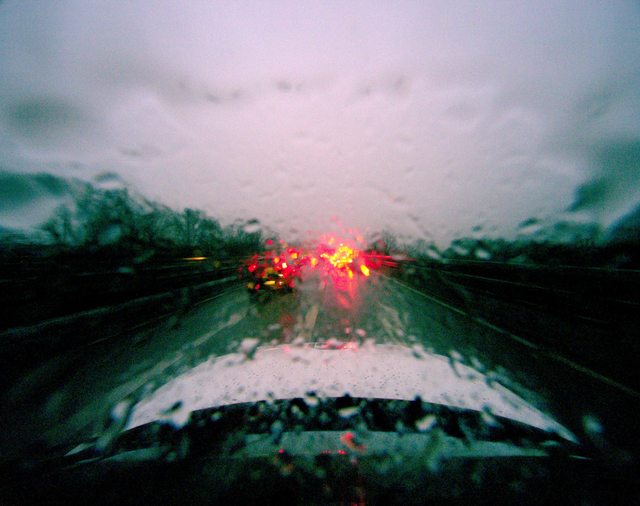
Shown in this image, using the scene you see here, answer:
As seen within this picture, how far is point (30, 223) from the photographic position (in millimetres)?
31993

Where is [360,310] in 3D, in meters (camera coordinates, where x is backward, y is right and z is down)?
(-6.23, 0.93, 1.51)

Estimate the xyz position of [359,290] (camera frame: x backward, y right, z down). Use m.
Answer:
(-9.49, 1.39, 1.53)

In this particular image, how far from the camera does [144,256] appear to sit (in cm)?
3048

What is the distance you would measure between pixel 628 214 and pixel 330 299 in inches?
581

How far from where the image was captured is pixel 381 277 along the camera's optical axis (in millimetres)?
14748

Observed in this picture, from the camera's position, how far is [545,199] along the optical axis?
182 inches

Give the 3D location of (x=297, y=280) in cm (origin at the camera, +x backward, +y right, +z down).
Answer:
(-1064, -120, 128)

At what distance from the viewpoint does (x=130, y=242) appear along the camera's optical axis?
27677 millimetres

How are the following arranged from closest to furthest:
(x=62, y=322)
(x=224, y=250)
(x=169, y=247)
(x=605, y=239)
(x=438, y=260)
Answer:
(x=62, y=322) → (x=438, y=260) → (x=605, y=239) → (x=169, y=247) → (x=224, y=250)

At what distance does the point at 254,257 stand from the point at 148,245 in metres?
28.4

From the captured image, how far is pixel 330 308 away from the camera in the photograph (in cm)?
682

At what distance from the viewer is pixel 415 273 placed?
41.7 feet

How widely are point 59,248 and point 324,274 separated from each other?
148 ft

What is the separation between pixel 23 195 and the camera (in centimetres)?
3271

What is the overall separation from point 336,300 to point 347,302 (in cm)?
59

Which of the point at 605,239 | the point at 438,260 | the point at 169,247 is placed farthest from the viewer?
the point at 169,247

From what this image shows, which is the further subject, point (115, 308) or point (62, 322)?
point (115, 308)

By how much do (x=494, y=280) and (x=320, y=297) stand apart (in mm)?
4895

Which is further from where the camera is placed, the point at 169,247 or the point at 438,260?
the point at 169,247

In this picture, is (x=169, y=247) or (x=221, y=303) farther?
(x=169, y=247)

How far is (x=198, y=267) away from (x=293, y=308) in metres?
5.24

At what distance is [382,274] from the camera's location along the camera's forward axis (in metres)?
16.2
